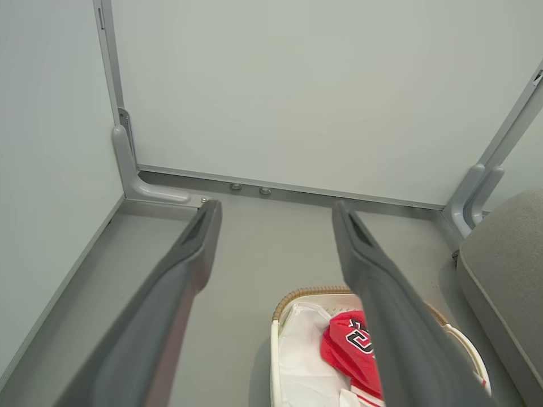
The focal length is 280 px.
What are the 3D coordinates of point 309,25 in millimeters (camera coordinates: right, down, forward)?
(81, -375, 582)

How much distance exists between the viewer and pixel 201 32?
0.59m

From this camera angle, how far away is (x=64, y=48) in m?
0.40

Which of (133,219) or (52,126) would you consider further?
(133,219)

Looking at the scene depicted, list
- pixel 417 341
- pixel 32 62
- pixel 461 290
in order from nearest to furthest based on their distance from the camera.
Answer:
pixel 417 341 < pixel 32 62 < pixel 461 290

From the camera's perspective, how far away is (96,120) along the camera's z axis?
1.685ft

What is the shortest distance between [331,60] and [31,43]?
53.8cm

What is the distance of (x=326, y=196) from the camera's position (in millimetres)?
930

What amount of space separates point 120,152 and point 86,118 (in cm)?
12.7

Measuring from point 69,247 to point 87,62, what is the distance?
1.061ft

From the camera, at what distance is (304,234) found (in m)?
0.78

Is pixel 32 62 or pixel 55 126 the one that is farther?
pixel 55 126

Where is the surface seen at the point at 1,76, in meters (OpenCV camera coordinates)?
(-0.308, -0.146, 0.299)

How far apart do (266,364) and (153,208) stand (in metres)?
0.51

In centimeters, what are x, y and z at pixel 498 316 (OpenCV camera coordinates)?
(45.3, 22.4, 51.6)

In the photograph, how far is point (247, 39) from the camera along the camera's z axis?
59.7cm

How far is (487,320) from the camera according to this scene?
0.55 meters

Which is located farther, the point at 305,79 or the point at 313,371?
the point at 305,79

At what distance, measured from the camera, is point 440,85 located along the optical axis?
0.65m

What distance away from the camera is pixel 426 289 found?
68.6 centimetres

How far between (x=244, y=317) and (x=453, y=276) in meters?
0.58

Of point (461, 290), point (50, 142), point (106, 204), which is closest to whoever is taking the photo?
point (50, 142)

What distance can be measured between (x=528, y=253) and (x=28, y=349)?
0.92m
